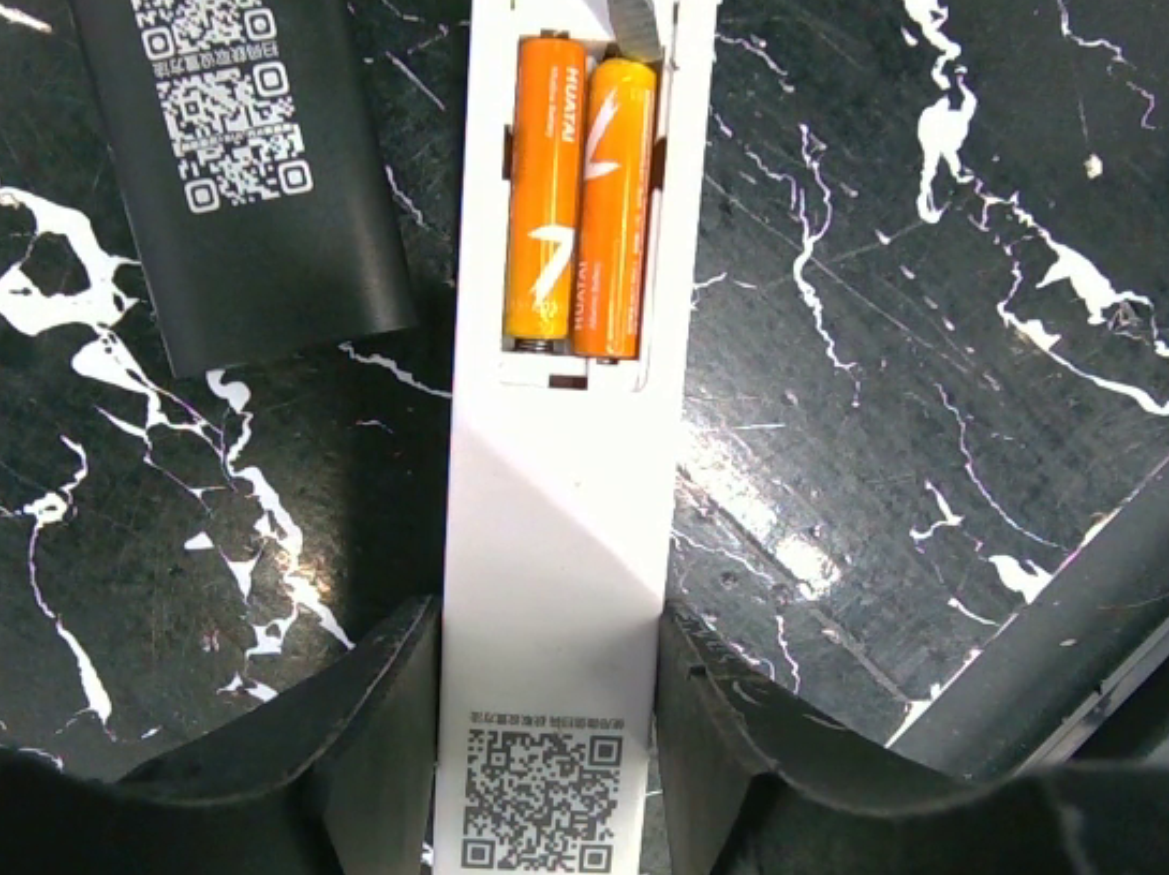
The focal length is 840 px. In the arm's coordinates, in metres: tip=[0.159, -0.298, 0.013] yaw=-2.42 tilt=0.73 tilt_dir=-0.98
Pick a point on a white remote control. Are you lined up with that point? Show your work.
White remote control: pixel (558, 545)
Going straight down, the gripper lands at: (545, 618)
Gap right in the picture ≈ 0.000 m
Gap up in the picture ≈ 0.016 m
Picture right, in the arm's axes = (cos(yaw), sin(yaw)) = (cos(-2.42), sin(-2.42)) = (-0.751, -0.661)
Picture up, in the arm's axes = (-sin(yaw), cos(yaw)) = (0.661, -0.751)
Move = gap right · picture right + gap up · picture up = 0.000 · (-0.751, -0.661) + 0.016 · (0.661, -0.751) = (0.011, -0.012) m
Target = tip + move = (0.159, -0.298) + (0.011, -0.012) = (0.170, -0.310) m
Length of the move = √(0.011² + (-0.012)²) = 0.016 m
Lined up (within 0.02 m)? 0.016 < 0.02, so yes
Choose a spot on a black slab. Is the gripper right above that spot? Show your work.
Black slab: pixel (254, 170)
Going straight down, the gripper lands at: (545, 618)
Gap right in the picture ≈ -0.045 m
Gap up in the picture ≈ 0.072 m
Picture right, in the arm's axes = (cos(yaw), sin(yaw)) = (cos(-2.42), sin(-2.42)) = (-0.751, -0.661)
Picture up, in the arm's axes = (-sin(yaw), cos(yaw)) = (0.661, -0.751)
Move = gap right · picture right + gap up · picture up = -0.045 · (-0.751, -0.661) + 0.072 · (0.661, -0.751) = (0.081, -0.024) m
Target = tip + move = (0.159, -0.298) + (0.081, -0.024) = (0.240, -0.322) m
Length of the move = √(0.081² + (-0.024)²) = 0.084 m
Lined up (within 0.02 m)? 0.084 ≥ 0.02, so no
